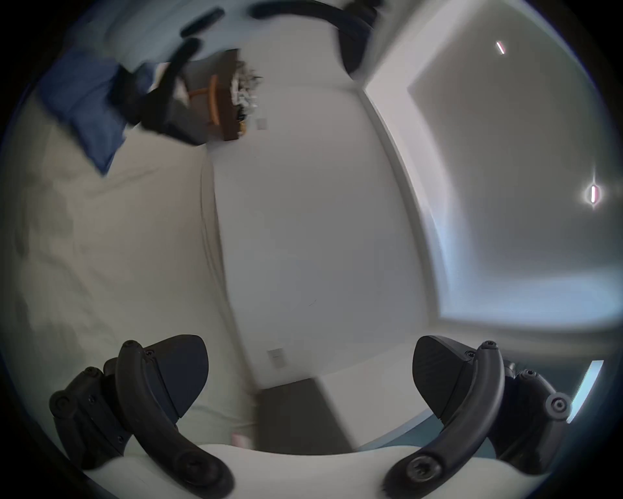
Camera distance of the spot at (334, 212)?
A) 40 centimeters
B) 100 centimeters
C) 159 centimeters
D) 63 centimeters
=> C
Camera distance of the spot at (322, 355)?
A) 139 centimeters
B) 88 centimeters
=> A
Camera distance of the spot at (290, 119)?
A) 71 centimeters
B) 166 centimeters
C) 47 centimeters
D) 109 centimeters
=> B
